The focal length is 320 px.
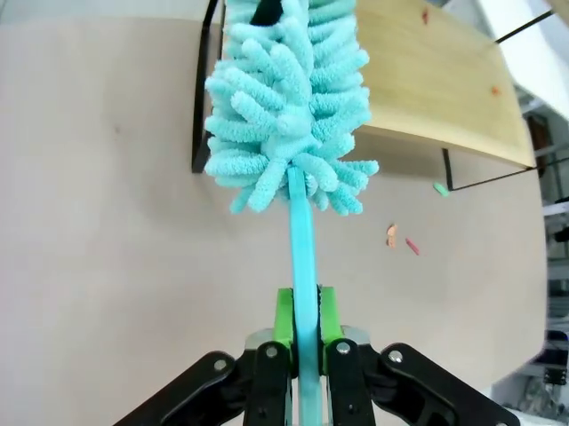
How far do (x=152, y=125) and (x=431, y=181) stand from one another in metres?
0.41

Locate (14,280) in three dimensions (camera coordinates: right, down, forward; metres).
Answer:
(-0.289, 0.067, 0.252)

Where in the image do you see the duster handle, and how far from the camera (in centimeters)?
(302, 257), 12.8 centimeters

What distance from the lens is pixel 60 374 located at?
0.845ft

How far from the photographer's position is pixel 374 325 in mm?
407

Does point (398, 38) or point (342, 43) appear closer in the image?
point (342, 43)

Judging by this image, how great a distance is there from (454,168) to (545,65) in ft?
3.28

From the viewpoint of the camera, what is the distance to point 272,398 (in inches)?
3.16

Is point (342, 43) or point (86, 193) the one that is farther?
point (86, 193)

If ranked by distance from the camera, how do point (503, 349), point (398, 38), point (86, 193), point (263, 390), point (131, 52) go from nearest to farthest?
point (263, 390), point (398, 38), point (86, 193), point (131, 52), point (503, 349)

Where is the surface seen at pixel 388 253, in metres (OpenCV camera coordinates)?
(0.141, 0.049, 0.428)

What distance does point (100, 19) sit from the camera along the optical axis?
0.31m

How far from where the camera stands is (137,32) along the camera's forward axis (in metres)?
0.33

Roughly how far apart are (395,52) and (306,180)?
209 millimetres

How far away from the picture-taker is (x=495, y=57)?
0.35 metres

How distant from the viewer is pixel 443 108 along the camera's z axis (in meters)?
0.28

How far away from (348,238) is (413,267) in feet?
0.40

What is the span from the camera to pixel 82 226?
290 millimetres
